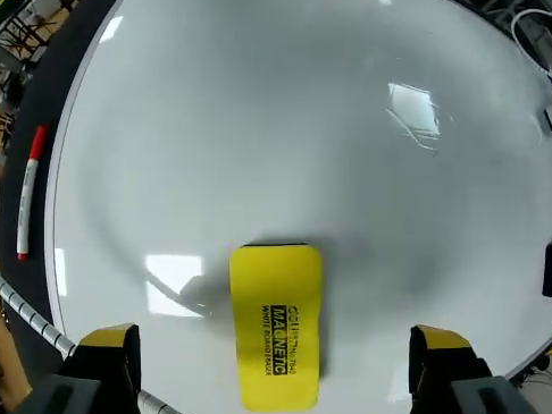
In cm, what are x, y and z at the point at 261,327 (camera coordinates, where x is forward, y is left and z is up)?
(12.0, 0.8, -6.6)

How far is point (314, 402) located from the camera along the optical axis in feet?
0.37

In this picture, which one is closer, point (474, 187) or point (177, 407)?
point (177, 407)

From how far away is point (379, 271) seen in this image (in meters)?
0.15

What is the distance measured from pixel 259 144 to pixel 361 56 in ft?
0.41

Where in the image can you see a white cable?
[0, 285]

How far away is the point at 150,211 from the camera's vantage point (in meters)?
0.15

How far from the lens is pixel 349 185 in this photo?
6.05 inches

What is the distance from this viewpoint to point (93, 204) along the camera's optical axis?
0.15 m

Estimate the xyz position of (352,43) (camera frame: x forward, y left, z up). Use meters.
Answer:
(0.169, -0.067, 0.147)

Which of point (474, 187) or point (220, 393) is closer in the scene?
point (220, 393)

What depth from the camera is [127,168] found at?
0.500 feet

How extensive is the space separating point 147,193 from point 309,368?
0.16m

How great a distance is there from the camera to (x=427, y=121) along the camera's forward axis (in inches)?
6.38

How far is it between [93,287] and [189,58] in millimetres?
202

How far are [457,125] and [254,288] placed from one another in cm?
21.8

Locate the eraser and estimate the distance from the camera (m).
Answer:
(276,323), 0.120 m

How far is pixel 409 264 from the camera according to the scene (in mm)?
149
